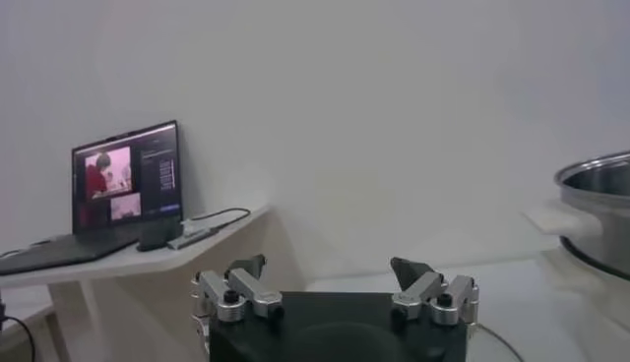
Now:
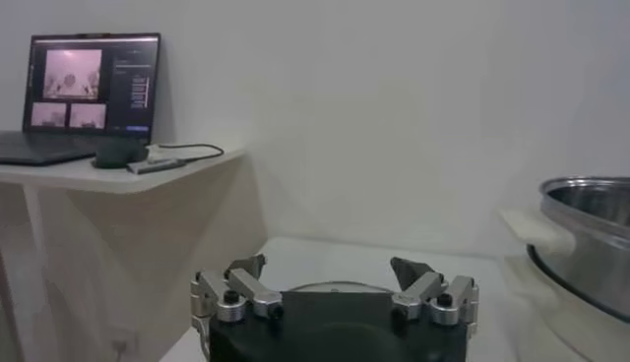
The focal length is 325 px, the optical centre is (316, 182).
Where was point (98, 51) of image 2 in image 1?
[127, 148]
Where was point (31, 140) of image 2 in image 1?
[81, 239]
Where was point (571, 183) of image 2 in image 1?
[586, 166]
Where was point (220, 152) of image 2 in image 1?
[247, 213]
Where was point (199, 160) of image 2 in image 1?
[229, 225]
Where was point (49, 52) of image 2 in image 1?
[87, 159]
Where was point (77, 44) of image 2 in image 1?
[108, 147]
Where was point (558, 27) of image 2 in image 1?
[533, 24]
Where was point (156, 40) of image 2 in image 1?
[173, 127]
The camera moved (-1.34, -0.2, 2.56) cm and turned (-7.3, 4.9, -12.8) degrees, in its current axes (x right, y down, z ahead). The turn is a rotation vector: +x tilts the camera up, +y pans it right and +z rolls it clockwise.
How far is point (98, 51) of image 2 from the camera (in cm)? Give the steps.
In image 1: (127, 148)
Lens distortion: small
With the camera's turn undone = (127, 148) rotated by (7.3, -4.9, 12.8) degrees = (100, 54)
Shift in y = 54 − 51 = 3 px, too small to triangulate
Estimated depth ≈ 77.1 cm
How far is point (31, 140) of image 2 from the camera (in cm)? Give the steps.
In image 1: (81, 239)
Lens distortion: small
With the camera's turn undone = (81, 239) rotated by (7.3, -4.9, 12.8) degrees = (34, 140)
Shift in x = 34 − 31 = 3 px, too small to triangulate
Estimated depth ≈ 69.3 cm
